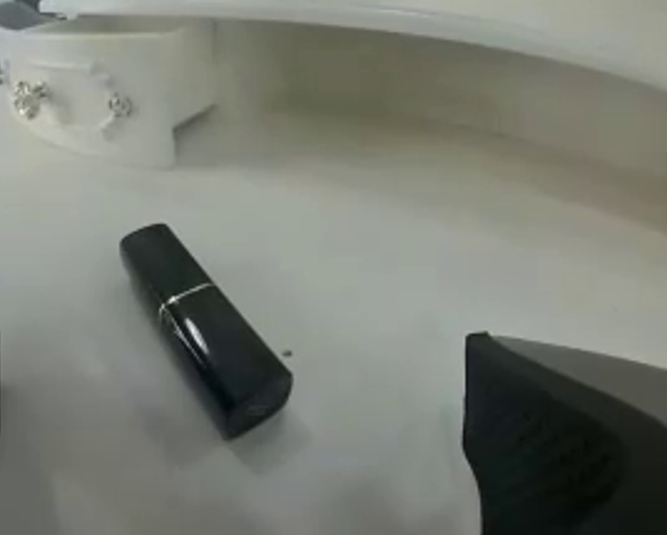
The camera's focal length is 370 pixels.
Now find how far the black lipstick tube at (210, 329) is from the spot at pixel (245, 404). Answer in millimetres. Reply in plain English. ~25 mm
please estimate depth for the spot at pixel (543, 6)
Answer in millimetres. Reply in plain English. Looks like 212 mm.
